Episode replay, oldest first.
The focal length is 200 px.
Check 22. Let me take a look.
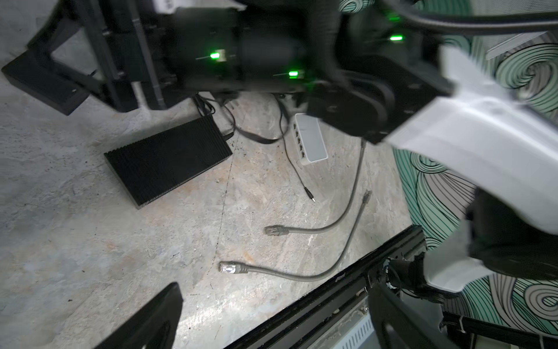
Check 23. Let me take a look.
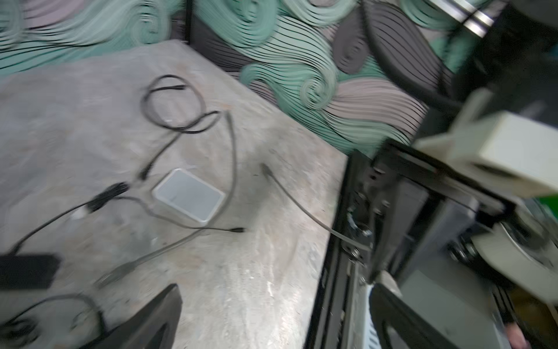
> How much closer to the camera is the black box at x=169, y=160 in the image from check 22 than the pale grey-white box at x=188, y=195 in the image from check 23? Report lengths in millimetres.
99 millimeters
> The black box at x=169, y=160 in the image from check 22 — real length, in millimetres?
Roughly 141 millimeters
